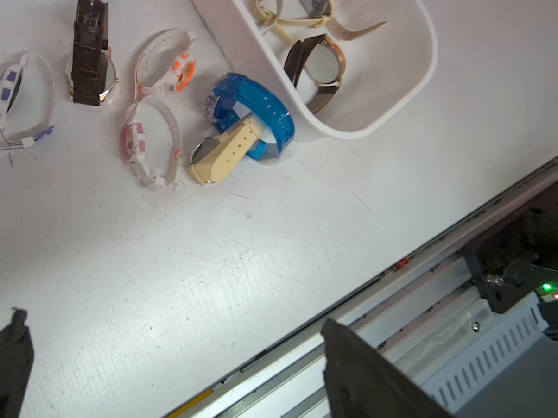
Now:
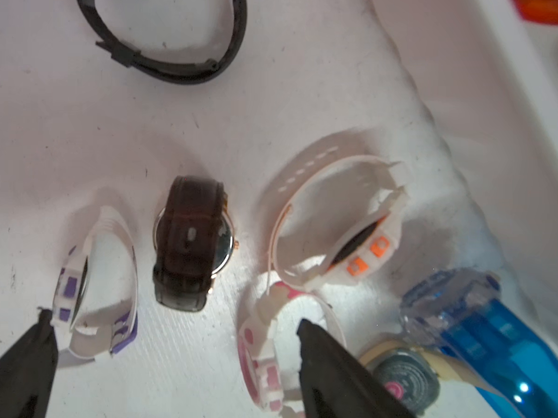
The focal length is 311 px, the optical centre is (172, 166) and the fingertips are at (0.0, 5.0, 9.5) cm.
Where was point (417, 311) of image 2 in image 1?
[209, 103]
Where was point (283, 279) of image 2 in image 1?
[142, 87]
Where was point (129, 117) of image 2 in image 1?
[50, 8]
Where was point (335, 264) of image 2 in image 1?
[166, 72]
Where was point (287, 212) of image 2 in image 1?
[144, 65]
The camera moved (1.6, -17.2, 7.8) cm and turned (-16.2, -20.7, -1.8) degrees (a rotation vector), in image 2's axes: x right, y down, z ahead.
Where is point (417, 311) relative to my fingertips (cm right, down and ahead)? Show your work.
Match in image 1: (209, 103)
Lens distortion: small
Without the rotation = (209, 103) rotated by (16.2, 20.7, 1.8) degrees = (351, -10)
Disparity in y = -10 - 311 = -321 px
Pixels from centre = -10 - 166 = -176 px
Depth = (focal length · move down - pixels from centre · move ahead) / disparity = (311 · (-17.2) - (-176) · 7.8) / (-321) = (-5349.2 - (-1372.8)) / (-321) = -3976.4 / (-321) = 12.4 cm
Right of the camera ≈ 9.8 cm
Down from the camera ≈ 5.4 cm
Offset = (right, down, depth) - fingertips = (9.8, 5.4, 12.4) - (0.0, 5.0, 9.5) = (9.8, 0.4, 2.9) cm
Between the fingers? no
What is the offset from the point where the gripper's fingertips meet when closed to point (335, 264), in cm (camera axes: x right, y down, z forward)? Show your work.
Match in image 1: (166, 72)
Lens distortion: small
Without the rotation = (166, 72) rotated by (16.2, 20.7, 1.8) degrees = (297, -46)
Disparity in y = -46 - 264 = -310 px
Pixels from centre = -46 - 166 = -212 px
Depth = (focal length · move down - pixels from centre · move ahead) / disparity = (311 · (-17.2) - (-212) · 7.8) / (-310) = (-5349.2 - (-1653.6)) / (-310) = -3695.6 / (-310) = 11.9 cm
Right of the camera ≈ 6.2 cm
Down from the camera ≈ 3.5 cm
Offset = (right, down, depth) - fingertips = (6.2, 3.5, 11.9) - (0.0, 5.0, 9.5) = (6.2, -1.5, 2.4) cm
Between the fingers? no
